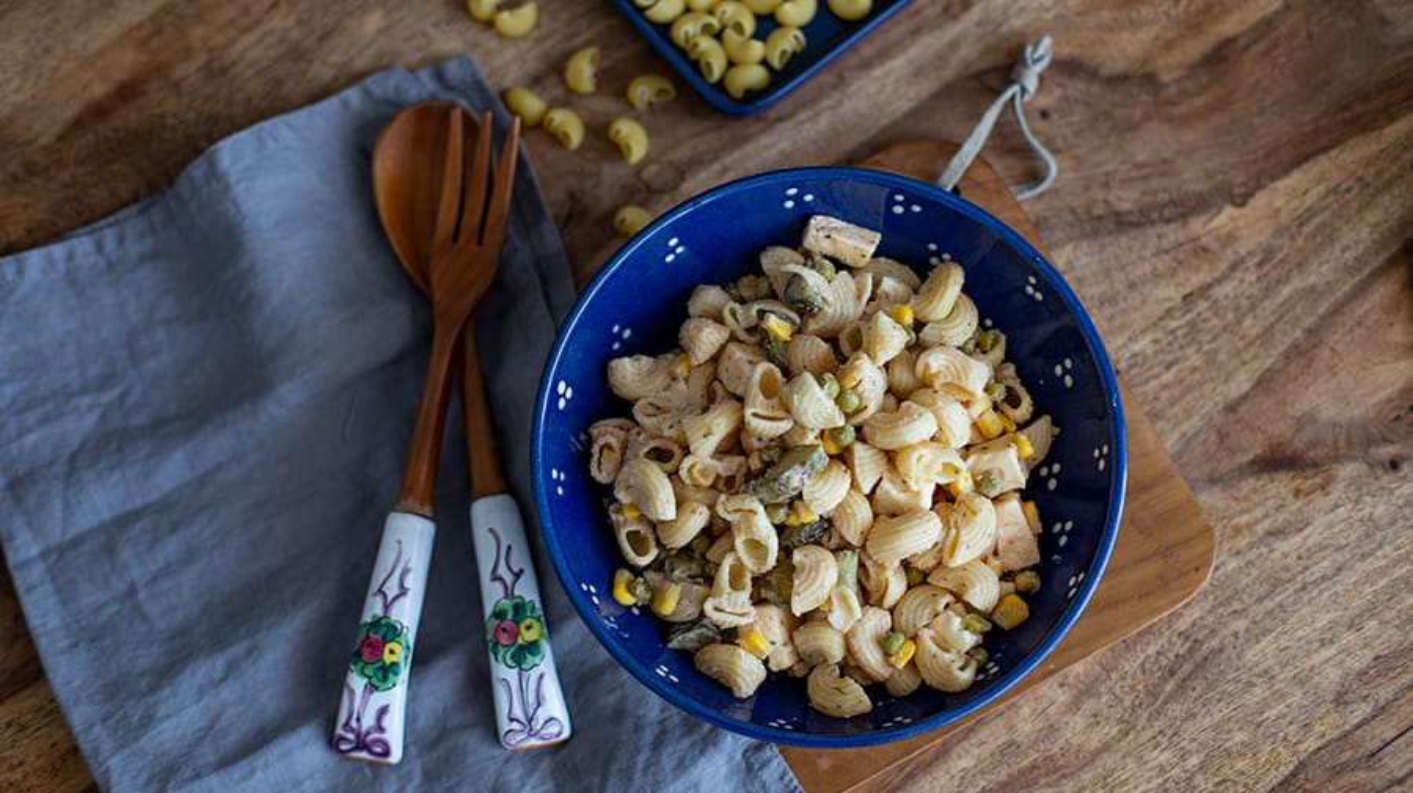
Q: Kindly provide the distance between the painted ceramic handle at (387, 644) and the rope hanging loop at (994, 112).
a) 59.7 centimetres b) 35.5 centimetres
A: b
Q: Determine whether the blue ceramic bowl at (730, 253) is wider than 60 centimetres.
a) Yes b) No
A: b
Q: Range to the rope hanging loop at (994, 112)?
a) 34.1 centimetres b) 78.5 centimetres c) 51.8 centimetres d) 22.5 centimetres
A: b
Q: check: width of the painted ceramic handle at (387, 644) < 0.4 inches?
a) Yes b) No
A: b
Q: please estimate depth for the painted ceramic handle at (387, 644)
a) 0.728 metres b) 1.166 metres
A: a
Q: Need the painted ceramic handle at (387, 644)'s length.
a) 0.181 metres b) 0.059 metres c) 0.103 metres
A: c
